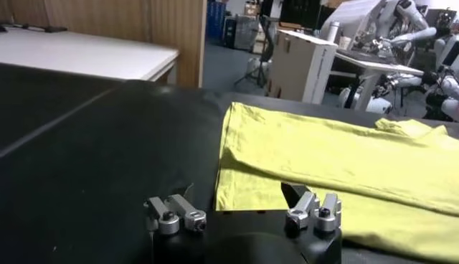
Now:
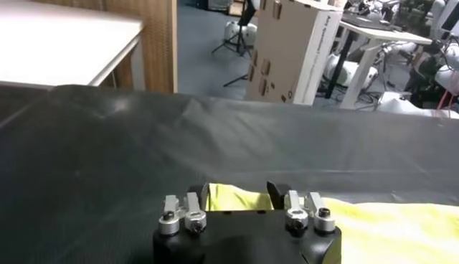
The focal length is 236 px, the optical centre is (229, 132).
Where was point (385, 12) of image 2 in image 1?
[396, 51]
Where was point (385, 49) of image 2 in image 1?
[392, 82]
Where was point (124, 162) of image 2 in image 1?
[168, 112]
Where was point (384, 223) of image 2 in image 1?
[309, 147]
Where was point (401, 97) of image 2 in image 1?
hidden
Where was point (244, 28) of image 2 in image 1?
[265, 63]
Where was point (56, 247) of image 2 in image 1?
[138, 133]
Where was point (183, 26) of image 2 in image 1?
[210, 62]
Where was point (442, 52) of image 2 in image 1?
[438, 83]
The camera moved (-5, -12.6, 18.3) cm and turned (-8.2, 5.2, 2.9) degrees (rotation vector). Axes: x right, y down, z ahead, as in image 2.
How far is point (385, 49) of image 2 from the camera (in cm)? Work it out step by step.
In image 1: (392, 82)
Lens distortion: small
Without the rotation = (392, 82) rotated by (8.2, -5.2, -2.9) degrees = (365, 42)
Disparity in x = 365 - 385 = -20 px
Pixels from centre = 365 - 229 = 136 px
Depth = (focal length * move right - pixels from centre * move ahead) / disparity = (236 * (-5) - 136 * 18.3) / (-20) = (-1180 - 2488.8) / (-20) = -3668.8 / (-20) = 183.4 cm
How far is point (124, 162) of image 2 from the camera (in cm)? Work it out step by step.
In image 1: (168, 112)
Lens distortion: small
Without the rotation = (168, 112) rotated by (8.2, -5.2, -2.9) degrees = (141, 80)
Disparity in y = 80 - 162 = -82 px
Pixels from centre = 80 - 132 = -52 px
Depth = (focal length * move down - pixels from centre * move ahead) / disparity = (236 * (-12.6) - (-52) * 18.3) / (-82) = (-2973.6 - (-951.6)) / (-82) = -2022 / (-82) = 24.7 cm
